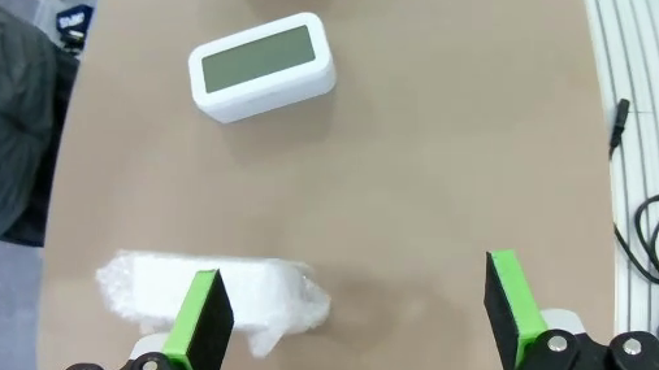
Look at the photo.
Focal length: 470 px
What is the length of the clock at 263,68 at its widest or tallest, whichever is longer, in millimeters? 138 millimeters.
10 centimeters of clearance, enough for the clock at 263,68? Yes.
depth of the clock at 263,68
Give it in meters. 0.431 meters.
